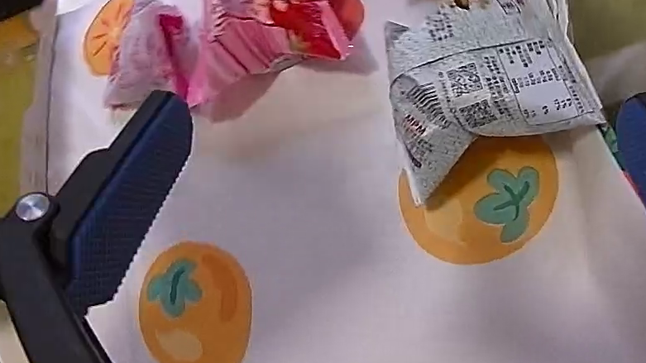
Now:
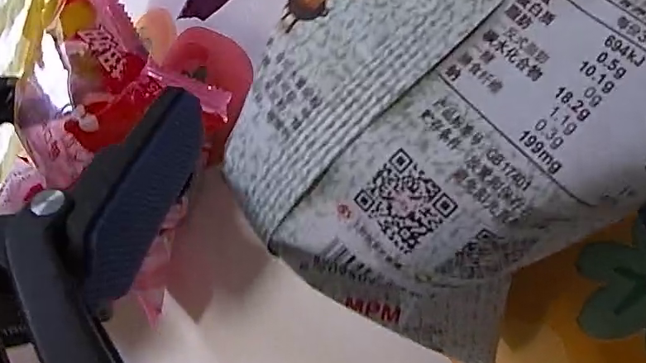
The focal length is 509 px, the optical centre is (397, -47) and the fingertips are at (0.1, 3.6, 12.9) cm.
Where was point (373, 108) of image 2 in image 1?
[469, 46]
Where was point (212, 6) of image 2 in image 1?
out of view
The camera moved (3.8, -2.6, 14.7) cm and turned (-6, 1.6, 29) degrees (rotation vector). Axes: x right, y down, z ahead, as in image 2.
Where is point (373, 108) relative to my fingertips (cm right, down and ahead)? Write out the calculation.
In image 1: (469, 46)
Lens distortion: small
Corrected for the turn = (469, 46) rotated by (6, -1.6, -29) degrees = (477, -49)
Disparity in y = -49 - 108 = -157 px
Pixels from centre = -49 - (-47) = -2 px
Depth = (focal length * move down - pixels from centre * move ahead) / disparity = (509 * (-2.6) - (-2) * 14.7) / (-157) = (-1323.4 - (-29.4)) / (-157) = -1294 / (-157) = 8.2 cm
Right of the camera = (x - centre x) * depth / focal length = (373 - 397) * 8.2 / 509 = -0.4 cm
Down from the camera = (y - centre y) * depth / focal length = (108 - (-47)) * 8.2 / 509 = 2.5 cm
Offset = (right, down, depth) - fingertips = (-0.4, 2.5, 8.2) - (0.1, 3.6, 12.9) = (-0.5, -1.1, -4.7) cm
Between the fingers? no
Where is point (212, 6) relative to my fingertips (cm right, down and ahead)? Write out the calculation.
In image 1: out of view, so can't triangulate
Estimated depth ~ 14.1 cm
Right of the camera ~ -5.4 cm
Down from the camera ~ 1.5 cm
Offset = (right, down, depth) - fingertips = (-5.4, 1.5, 14.1) - (0.1, 3.6, 12.9) = (-5.5, -2.1, 1.2) cm
Between the fingers? no
